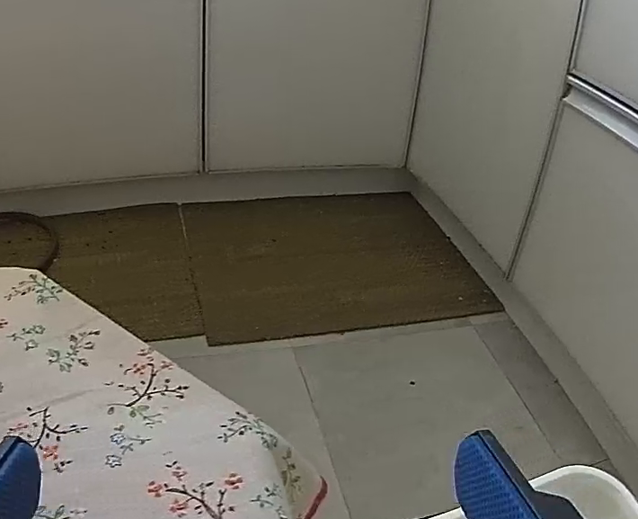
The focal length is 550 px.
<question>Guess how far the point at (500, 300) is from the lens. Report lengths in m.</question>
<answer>0.908 meters</answer>
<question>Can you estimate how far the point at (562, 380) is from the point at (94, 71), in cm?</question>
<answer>87.4 centimeters</answer>
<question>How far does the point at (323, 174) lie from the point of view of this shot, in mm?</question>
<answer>1088 millimeters</answer>
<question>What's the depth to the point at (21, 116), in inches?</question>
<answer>32.3 inches</answer>
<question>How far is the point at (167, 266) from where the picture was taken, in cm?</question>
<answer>89.1 centimeters</answer>
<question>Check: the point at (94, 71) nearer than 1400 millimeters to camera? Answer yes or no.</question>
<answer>yes</answer>
